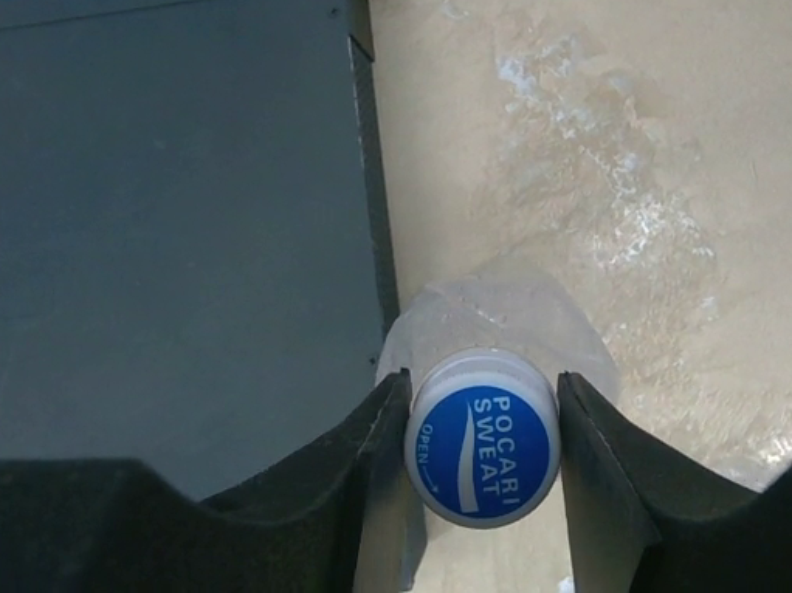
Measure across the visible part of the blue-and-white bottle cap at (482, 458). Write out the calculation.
True span: about 3.2 cm
Edge pixels: (482, 349), (482, 527)
Span in pixels = 527 - 349 = 178 px
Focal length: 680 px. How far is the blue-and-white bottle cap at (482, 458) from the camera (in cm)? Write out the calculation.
Depth = focal length * true span / span in pixels = 680 * 3.2 / 178 = 12.2 cm
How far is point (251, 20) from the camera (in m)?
0.300
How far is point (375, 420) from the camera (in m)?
0.108
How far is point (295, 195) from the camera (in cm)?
29.5
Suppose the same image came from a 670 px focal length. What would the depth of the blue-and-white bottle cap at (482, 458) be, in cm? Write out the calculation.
Depth = focal length * true span / span in pixels = 670 * 3.2 / 178 = 12.0 cm
